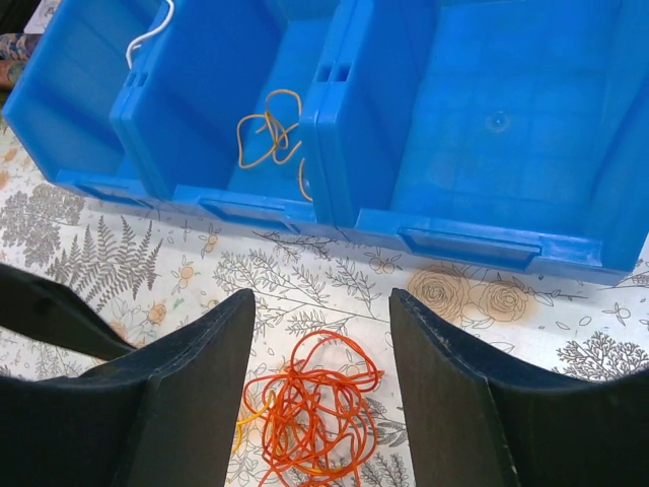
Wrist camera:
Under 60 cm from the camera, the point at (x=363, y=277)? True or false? True
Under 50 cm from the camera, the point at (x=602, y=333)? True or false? True
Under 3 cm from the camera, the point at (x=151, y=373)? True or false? False
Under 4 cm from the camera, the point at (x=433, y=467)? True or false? False
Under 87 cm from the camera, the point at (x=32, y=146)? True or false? True
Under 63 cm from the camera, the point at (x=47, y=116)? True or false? True
